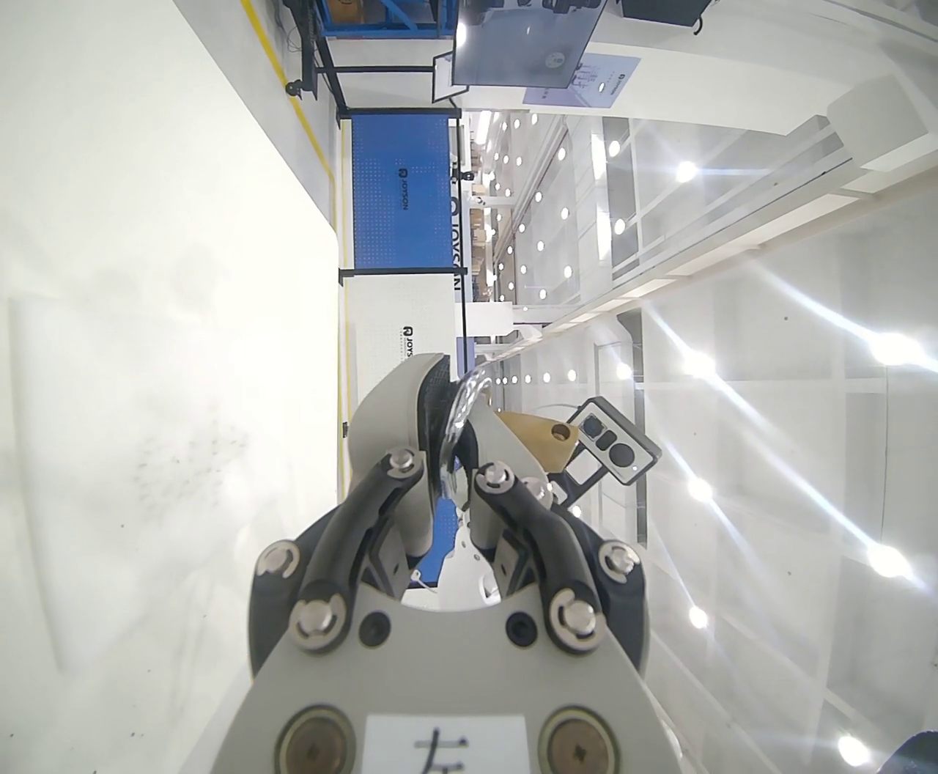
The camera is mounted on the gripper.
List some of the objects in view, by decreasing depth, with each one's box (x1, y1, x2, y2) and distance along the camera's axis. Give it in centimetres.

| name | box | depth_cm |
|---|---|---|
| white partition panel | [345, 274, 457, 405] | 321.9 |
| blue pegboard panel | [352, 114, 452, 268] | 304.7 |
| blue metal rack | [320, 0, 457, 39] | 219.4 |
| black monitor screen | [452, 0, 605, 89] | 190.4 |

